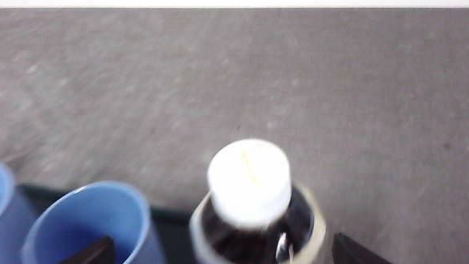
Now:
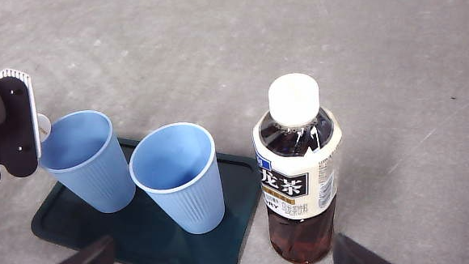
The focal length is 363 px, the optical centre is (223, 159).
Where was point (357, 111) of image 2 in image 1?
[334, 159]
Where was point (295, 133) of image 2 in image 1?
[255, 230]
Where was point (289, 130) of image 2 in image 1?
[244, 227]
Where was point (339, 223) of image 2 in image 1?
out of view
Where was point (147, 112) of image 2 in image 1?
[82, 154]
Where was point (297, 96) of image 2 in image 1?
[256, 175]
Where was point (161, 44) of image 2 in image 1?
[107, 72]
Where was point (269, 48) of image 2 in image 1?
[232, 82]
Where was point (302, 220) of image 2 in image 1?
out of view
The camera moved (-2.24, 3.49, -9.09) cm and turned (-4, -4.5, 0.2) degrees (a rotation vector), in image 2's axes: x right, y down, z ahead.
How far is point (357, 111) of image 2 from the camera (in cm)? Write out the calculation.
In image 1: (334, 159)
Lens distortion: small
With the camera's turn undone = (334, 159) rotated by (4, 4.5, -0.2) degrees = (366, 133)
Disparity in y = 133 - 111 = 22 px
Pixels from centre = 133 - 159 = -26 px
Depth = (focal length * move down - pixels from centre * move ahead) / disparity = (363 * 3.49 - (-26) * (-9.09)) / 22 = (1266.87 - 236.34) / 22 = 1030.53 / 22 = 46.8 cm
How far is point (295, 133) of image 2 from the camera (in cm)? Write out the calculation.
In image 1: (255, 230)
Lens distortion: small
With the camera's turn undone = (255, 230) rotated by (4, 4.5, -0.2) degrees = (284, 204)
Disparity in y = 204 - 133 = 71 px
Pixels from centre = 204 - 159 = 45 px
Depth = (focal length * move down - pixels from centre * move ahead) / disparity = (363 * 3.49 - 45 * (-9.09)) / 71 = (1266.87 - (-409.05)) / 71 = 1675.92 / 71 = 23.6 cm
